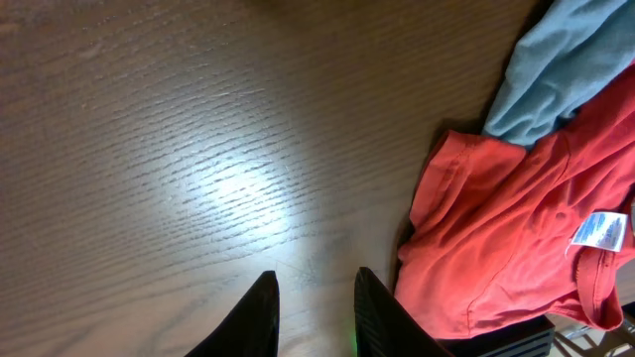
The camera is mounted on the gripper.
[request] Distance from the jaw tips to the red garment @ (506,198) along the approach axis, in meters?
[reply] 0.115
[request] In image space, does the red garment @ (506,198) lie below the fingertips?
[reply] no
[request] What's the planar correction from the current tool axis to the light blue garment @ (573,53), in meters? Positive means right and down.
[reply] [0.154, -0.060]
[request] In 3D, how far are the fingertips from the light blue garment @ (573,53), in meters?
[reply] 0.212
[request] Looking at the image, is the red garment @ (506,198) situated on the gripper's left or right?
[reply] right
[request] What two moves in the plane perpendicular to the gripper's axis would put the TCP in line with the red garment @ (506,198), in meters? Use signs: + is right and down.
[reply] [0.126, 0.029]
